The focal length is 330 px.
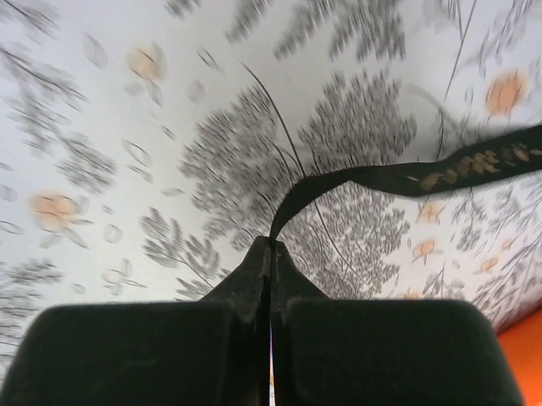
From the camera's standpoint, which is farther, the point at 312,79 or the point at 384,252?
the point at 384,252

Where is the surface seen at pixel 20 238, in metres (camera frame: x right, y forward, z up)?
(-0.098, 0.130, -0.014)

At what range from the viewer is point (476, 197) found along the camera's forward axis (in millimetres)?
192

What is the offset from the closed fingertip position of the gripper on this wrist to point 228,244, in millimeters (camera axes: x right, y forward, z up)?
(-20, 11, -1)

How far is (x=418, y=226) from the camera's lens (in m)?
0.191

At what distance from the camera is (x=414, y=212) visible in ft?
0.604

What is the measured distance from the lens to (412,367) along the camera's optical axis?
0.095ft

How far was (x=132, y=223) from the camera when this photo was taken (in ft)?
0.459

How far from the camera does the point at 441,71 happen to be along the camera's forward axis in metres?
0.142

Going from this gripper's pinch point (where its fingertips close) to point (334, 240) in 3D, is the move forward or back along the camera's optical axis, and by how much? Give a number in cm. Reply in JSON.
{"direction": "forward", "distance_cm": 2.9}

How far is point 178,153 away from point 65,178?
0.042m

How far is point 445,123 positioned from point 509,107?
3.7 cm

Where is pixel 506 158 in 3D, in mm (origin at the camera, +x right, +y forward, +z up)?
(126, 173, 24)

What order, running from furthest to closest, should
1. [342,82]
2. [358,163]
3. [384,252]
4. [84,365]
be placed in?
[384,252] → [358,163] → [342,82] → [84,365]

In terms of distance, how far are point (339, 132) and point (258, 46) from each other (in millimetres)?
50

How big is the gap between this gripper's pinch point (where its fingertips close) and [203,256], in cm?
3.4

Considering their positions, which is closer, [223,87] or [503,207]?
[223,87]

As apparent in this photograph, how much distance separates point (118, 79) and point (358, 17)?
0.088 metres

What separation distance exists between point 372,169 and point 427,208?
0.164ft

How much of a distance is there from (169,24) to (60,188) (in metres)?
0.072

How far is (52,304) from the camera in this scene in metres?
0.150

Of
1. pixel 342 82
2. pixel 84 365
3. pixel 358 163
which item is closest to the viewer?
pixel 84 365

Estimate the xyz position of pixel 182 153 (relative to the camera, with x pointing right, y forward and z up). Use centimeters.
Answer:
(-3.3, 13.0, 2.0)

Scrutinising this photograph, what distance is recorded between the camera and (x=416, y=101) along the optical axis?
0.482 ft

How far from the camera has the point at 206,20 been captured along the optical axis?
0.109 metres

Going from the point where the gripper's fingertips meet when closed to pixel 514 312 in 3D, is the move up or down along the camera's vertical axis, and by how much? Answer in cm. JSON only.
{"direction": "down", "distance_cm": 7.6}

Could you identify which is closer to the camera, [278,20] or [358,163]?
[278,20]
